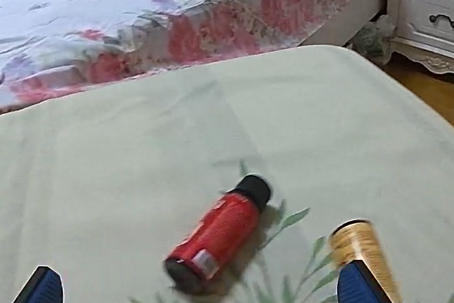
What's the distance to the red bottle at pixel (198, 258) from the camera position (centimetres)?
about 17.4 centimetres
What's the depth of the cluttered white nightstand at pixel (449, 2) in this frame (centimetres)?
about 124.9 centimetres
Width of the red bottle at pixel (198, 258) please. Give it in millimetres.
about 23 millimetres
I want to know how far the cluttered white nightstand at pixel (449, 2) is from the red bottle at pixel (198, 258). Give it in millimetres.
about 1601 millimetres
